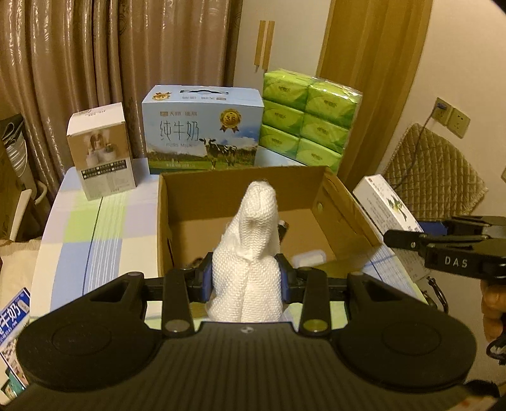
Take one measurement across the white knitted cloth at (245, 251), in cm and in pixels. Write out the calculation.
True span ≈ 3.8 cm
Endpoints: (213, 251), (280, 251)
Span in pixels = 280 - 213 = 67 px
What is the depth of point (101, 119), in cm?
40.0
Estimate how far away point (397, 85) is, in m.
0.694
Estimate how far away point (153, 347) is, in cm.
4.9
